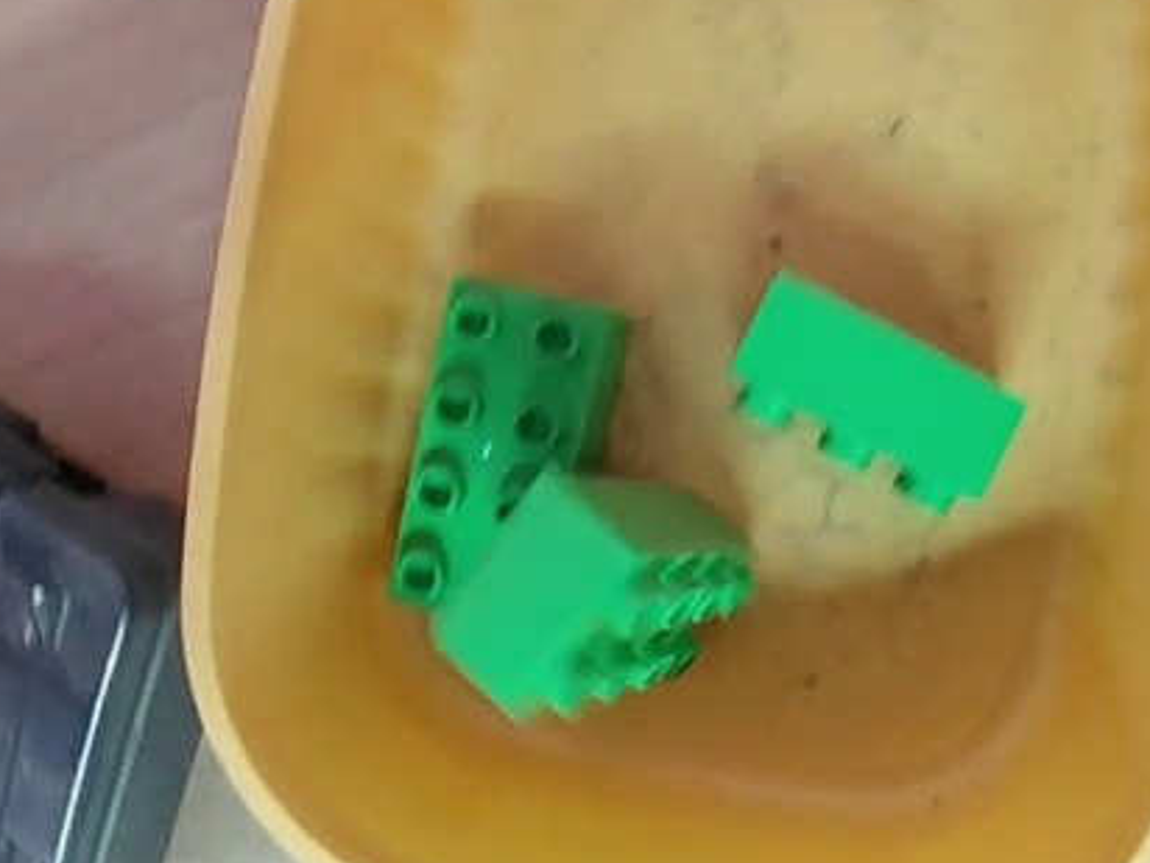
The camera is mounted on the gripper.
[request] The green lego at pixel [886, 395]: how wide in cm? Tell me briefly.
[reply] Maybe 2.4 centimeters.
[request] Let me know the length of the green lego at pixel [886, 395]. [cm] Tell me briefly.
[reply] Around 4.8 centimeters long.
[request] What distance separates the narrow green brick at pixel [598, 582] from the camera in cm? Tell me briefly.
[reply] Around 18.3 centimeters.
